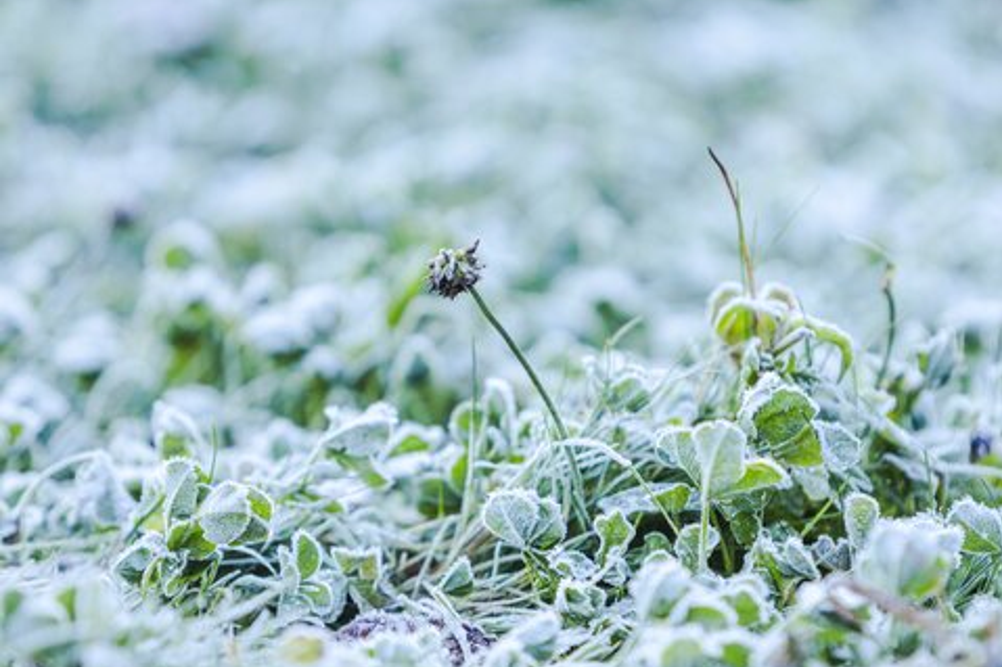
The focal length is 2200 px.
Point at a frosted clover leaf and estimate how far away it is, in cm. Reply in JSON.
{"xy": [718, 458], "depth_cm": 54.6}
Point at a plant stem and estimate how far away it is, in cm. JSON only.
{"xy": [542, 396], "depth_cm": 56.5}
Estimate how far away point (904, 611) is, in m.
0.501
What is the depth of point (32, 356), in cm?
74.8
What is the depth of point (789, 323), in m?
0.597
